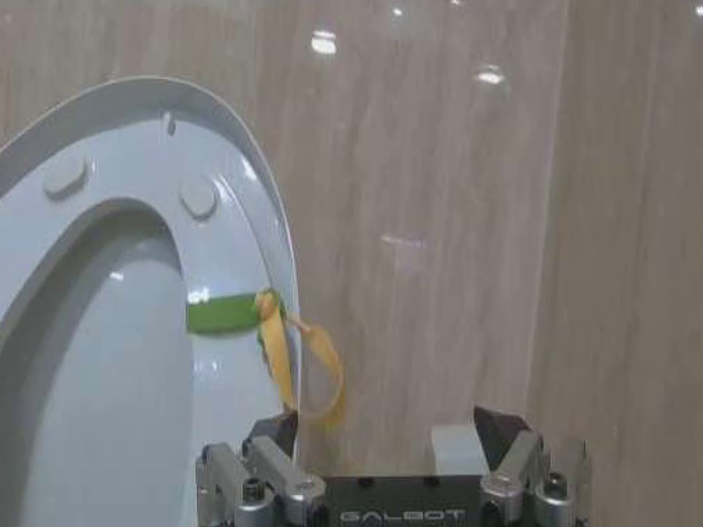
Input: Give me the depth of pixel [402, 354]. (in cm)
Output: 67.9 centimeters
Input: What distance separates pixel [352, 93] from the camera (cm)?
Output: 70.5 centimeters
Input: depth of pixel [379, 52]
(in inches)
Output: 27.7 inches
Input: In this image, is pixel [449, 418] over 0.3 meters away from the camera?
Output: yes
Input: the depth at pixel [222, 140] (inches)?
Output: 17.8 inches
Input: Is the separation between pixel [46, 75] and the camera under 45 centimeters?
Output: no
